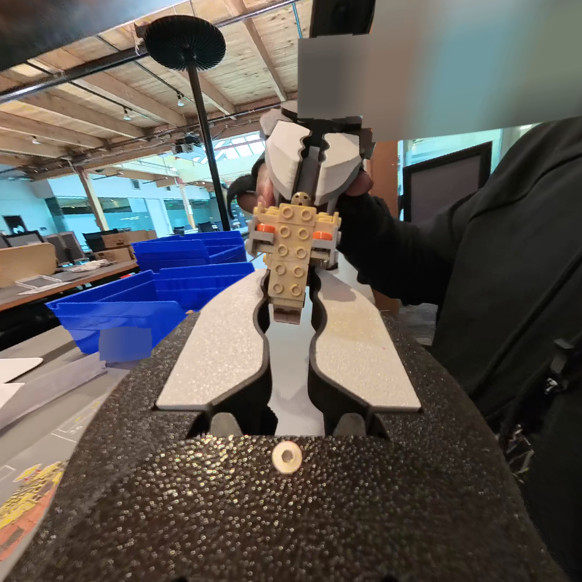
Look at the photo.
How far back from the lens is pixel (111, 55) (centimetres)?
308.6 centimetres.
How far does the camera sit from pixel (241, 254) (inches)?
33.6 inches.
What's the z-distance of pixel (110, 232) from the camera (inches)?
111.5 inches.
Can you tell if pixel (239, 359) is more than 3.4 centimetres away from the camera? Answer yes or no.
Yes.
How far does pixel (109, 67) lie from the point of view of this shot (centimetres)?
309.8 centimetres.
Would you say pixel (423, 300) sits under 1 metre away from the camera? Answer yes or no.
Yes.
